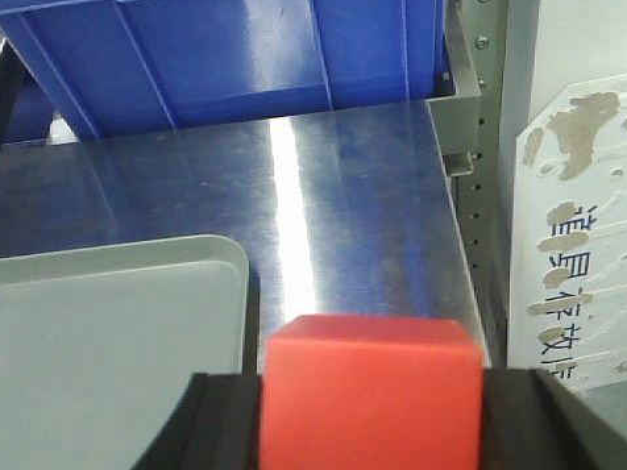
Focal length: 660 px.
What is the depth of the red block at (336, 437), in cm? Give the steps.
Physical span ≈ 3.2 cm
Opposite edges: (259, 434), (478, 445)
Span in the image = √((478 - 259)² + (445 - 434)²) = 219 px
Distance from the camera = focal length × physical span / span in the image = 660 × 3.2 / 219 = 9.6 cm
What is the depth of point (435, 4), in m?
0.484
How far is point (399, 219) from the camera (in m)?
0.442
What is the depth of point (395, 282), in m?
0.403
